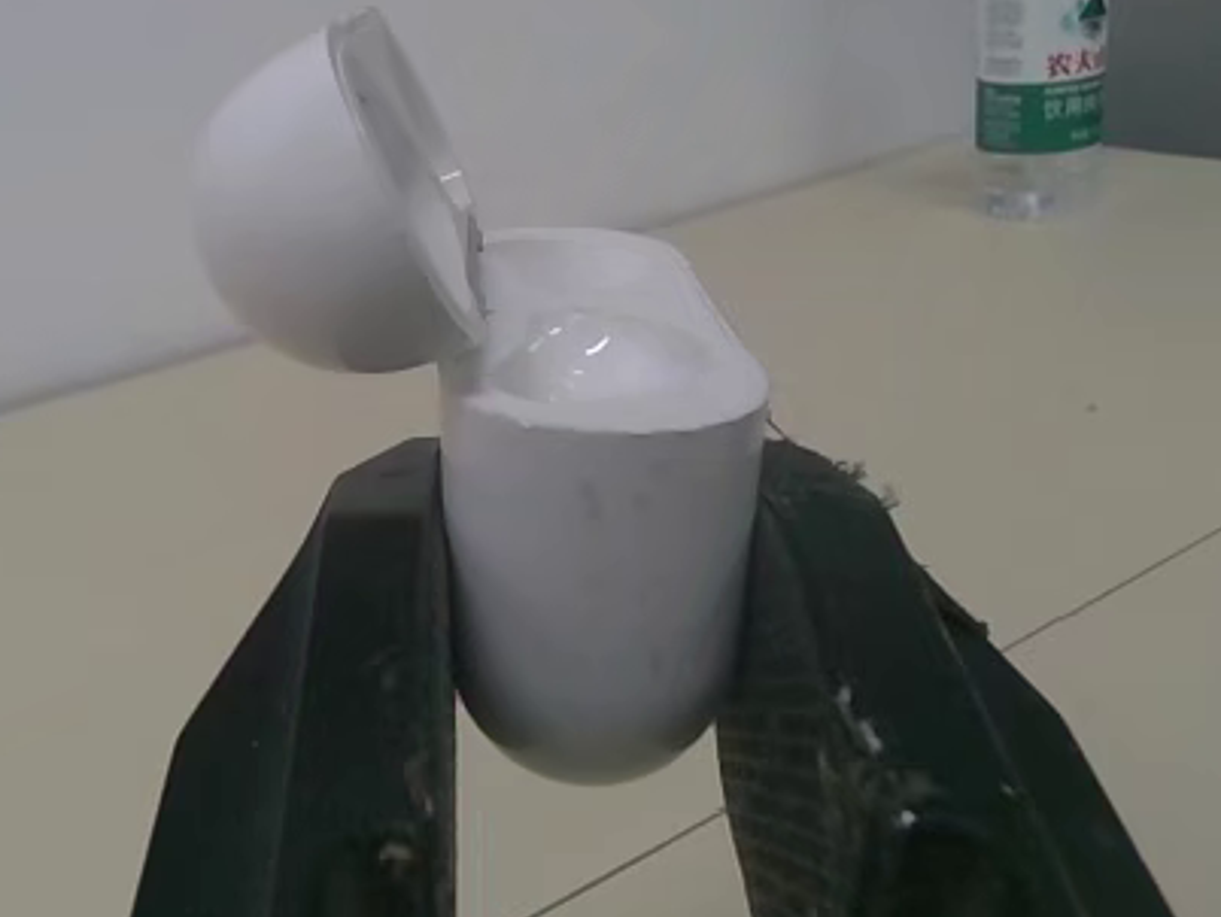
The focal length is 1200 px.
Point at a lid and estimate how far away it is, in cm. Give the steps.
Position in the image: (332, 198)
Endpoints: (270, 65), (395, 365)
Span in pixels = sqrt((395 - 270)^2 + (365 - 65)^2) = 325 px
Actual span: about 1.9 cm
Distance from the camera = focal length * actual span / span in pixels = 1200 * 1.9 / 325 = 7.0 cm
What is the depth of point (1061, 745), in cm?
6.4
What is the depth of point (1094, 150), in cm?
61.6
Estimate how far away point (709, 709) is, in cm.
7.9
